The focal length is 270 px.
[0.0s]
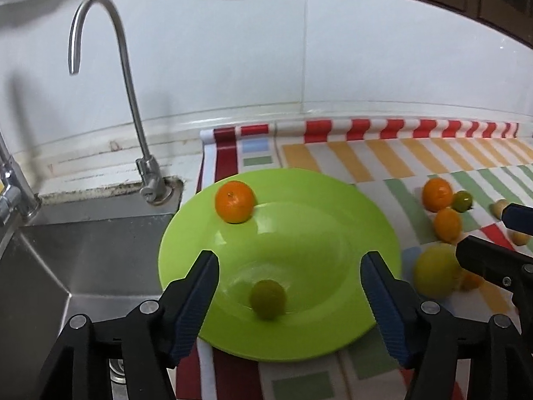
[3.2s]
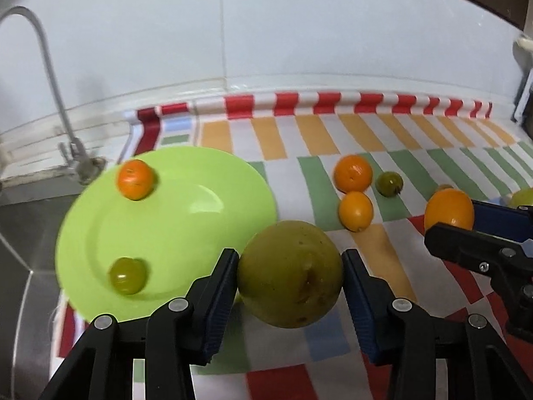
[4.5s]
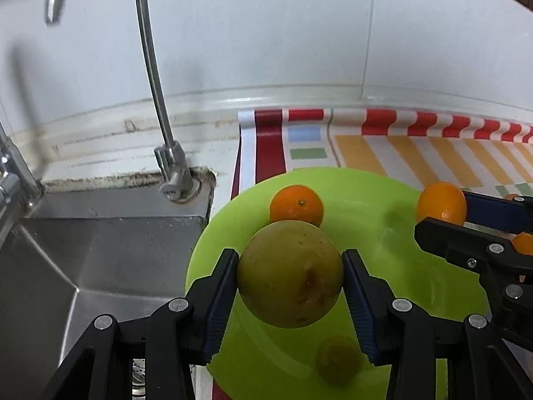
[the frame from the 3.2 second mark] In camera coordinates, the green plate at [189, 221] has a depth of 9.2 in.
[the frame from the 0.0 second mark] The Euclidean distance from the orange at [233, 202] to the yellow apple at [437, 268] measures 7.7 in.
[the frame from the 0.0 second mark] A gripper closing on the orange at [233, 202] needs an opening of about 1.7 in.
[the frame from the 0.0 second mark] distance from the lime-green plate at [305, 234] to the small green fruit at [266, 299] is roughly 3.6 in
